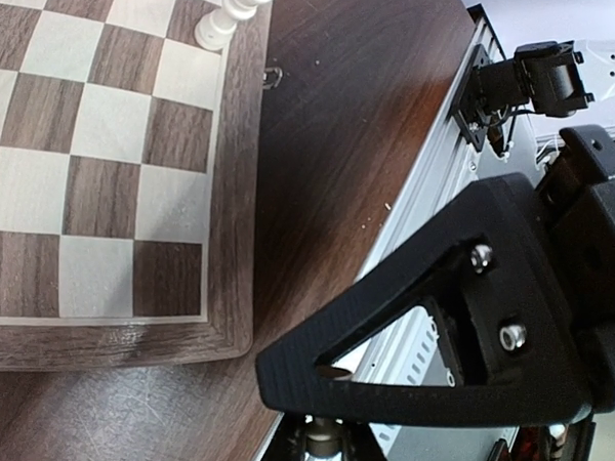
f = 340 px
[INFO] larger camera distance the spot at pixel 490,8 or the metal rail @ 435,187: The spot at pixel 490,8.
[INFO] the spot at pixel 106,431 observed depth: 0.127 meters.
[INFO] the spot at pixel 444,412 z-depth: 0.066 meters.
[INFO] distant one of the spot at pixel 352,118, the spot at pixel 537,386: The spot at pixel 352,118.
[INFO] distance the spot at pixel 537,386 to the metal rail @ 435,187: 0.270 meters.
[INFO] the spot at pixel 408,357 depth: 0.267 meters.
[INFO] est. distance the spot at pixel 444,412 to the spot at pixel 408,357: 0.218 meters.
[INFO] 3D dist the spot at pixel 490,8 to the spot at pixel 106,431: 0.716 meters.
